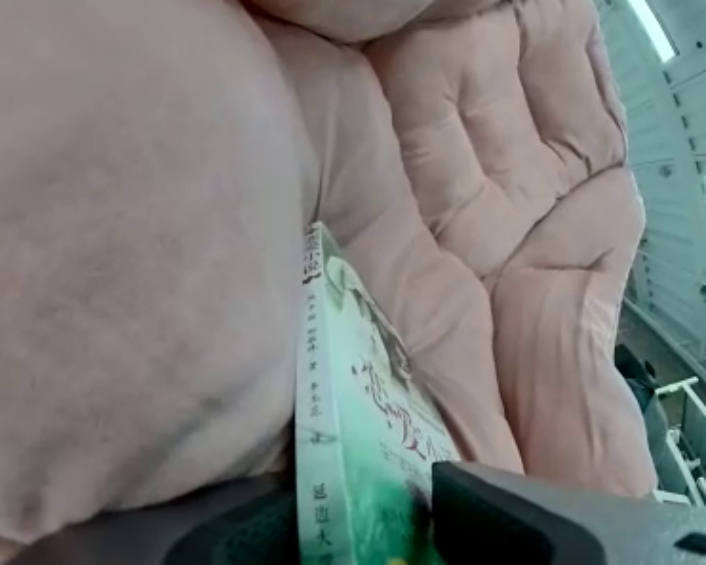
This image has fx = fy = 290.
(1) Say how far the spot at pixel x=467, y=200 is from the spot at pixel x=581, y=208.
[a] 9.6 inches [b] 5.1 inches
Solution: [a] 9.6 inches
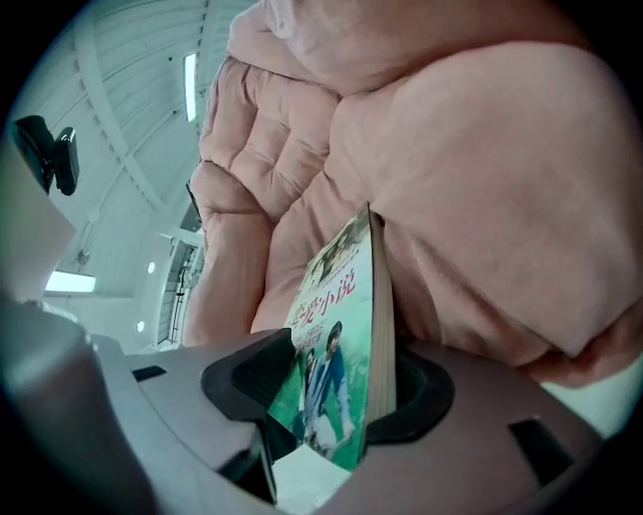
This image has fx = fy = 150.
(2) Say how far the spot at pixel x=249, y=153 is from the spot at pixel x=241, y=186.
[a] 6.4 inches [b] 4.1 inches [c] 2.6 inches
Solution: [b] 4.1 inches
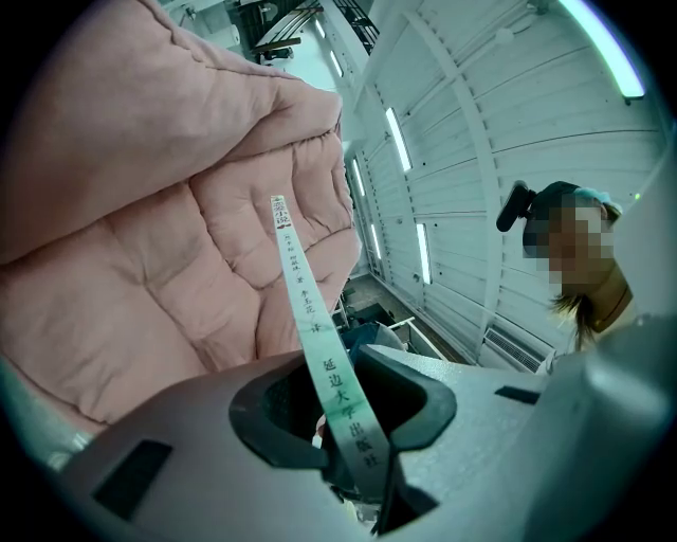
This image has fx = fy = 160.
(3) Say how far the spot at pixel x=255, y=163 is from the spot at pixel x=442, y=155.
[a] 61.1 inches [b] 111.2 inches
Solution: [b] 111.2 inches
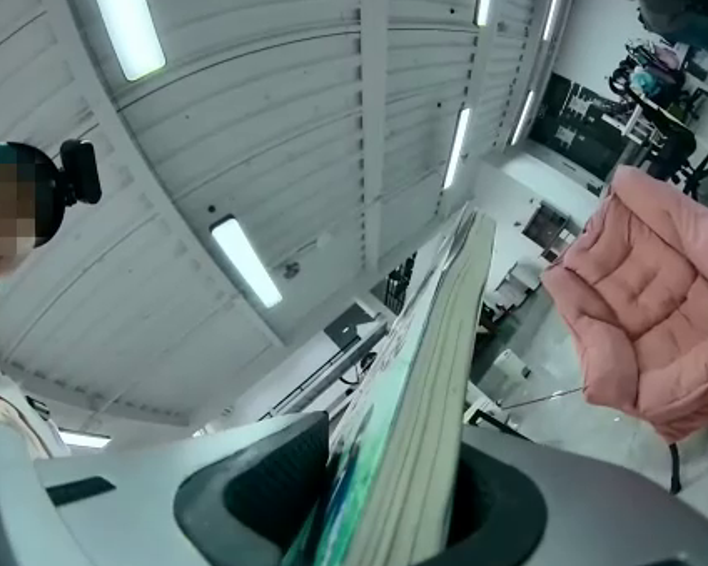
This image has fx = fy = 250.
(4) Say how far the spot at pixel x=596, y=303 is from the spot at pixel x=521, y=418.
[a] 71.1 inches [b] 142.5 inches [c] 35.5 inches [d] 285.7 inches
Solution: [a] 71.1 inches
